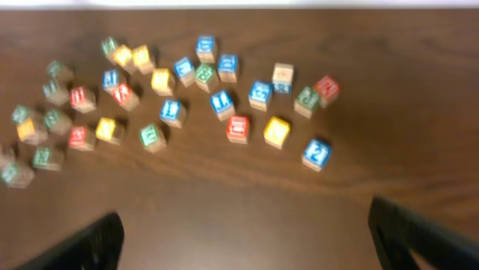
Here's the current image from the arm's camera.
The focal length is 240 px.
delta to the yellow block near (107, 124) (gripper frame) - Left: 228 mm, down: 88 mm and forward: 315 mm.
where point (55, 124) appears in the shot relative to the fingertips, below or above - Above.
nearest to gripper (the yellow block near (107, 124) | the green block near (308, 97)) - The green block.
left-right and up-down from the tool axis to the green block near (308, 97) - Right: 110 mm and down: 36 mm.
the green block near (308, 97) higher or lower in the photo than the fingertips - Higher.
